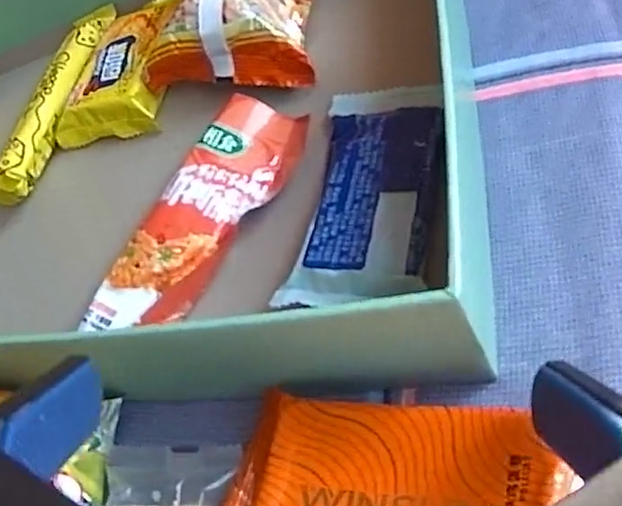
The z-distance from the camera to the spot at 561,341 is 19.0 cm.
Of the spot at 280,419 and the spot at 12,367, the shallower in depth is the spot at 280,419.
Relative to the camera, the spot at 256,183 sits at a depth of 25.5 cm.
The z-distance from the camera to the spot at 77,160 is 32.5 cm.
